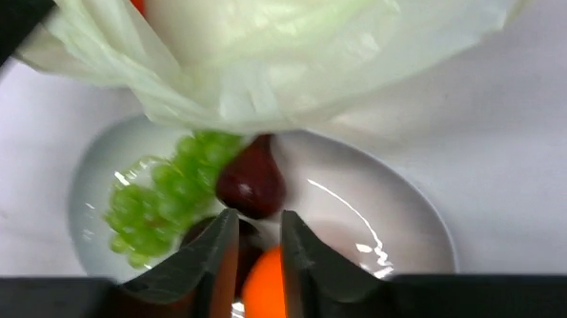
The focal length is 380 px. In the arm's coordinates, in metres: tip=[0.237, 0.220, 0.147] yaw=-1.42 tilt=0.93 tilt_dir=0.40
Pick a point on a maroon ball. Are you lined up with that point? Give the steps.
Maroon ball: at (251, 184)
Going straight down, the gripper lands at: (319, 198)
Error right in the picture: about -0.039 m
Error up in the picture: about 0.012 m
Picture right, in the arm's axes = (cos(yaw), sin(yaw)) = (cos(-1.42), sin(-1.42)) = (0.150, -0.989)
Picture up, in the arm's axes = (-sin(yaw), cos(yaw)) = (0.989, 0.150)
Move = error right * picture right + error up * picture up = -0.039 * (0.150, -0.989) + 0.012 * (0.989, 0.150) = (0.006, 0.040) m
Goal = tip + move = (0.237, 0.220) + (0.006, 0.040) = (0.243, 0.260) m
Distance to move = sqrt(0.006^2 + 0.040^2) = 0.040 m
Lined up (within 0.02 m)? 0.040 >= 0.02, so no
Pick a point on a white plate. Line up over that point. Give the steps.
White plate: at (415, 225)
Going straight down, the gripper lands at: (319, 198)
Error right in the picture: about 0.066 m
Error up in the picture: about -0.017 m
Picture right, in the arm's axes = (cos(yaw), sin(yaw)) = (cos(-1.42), sin(-1.42)) = (0.150, -0.989)
Picture up, in the arm's axes = (-sin(yaw), cos(yaw)) = (0.989, 0.150)
Move = error right * picture right + error up * picture up = 0.066 * (0.150, -0.989) + (-0.017) * (0.989, 0.150) = (-0.007, -0.068) m
Goal = tip + move = (0.237, 0.220) + (-0.007, -0.068) = (0.230, 0.152) m
Distance to move = sqrt((-0.007)^2 + (-0.068)^2) = 0.068 m
Lined up already (within 0.02 m)? 0.068 >= 0.02, so no
